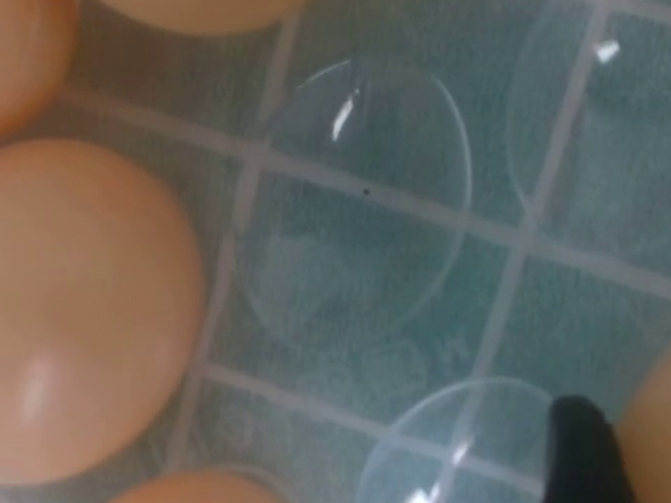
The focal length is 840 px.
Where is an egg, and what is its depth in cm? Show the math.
Location: (104, 279)
Edge pixels: (102, 149), (102, 460)
Apparent span = 460 - 149 = 311 px
Actual span ≈ 4.7 cm
Distance = focal length * actual span / apparent span = 840 * 4.7 / 311 = 12.7 cm
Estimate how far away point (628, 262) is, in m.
0.133
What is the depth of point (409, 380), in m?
0.144
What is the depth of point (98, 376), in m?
0.123
